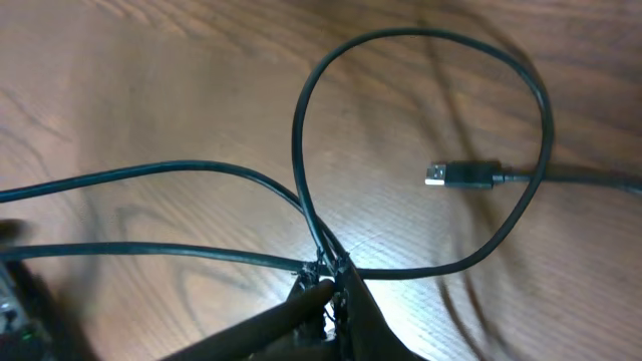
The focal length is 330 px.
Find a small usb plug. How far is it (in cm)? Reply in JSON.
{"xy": [457, 174], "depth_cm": 20.2}
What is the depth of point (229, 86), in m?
0.31
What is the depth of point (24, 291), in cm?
43.2
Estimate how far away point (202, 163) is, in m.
0.32
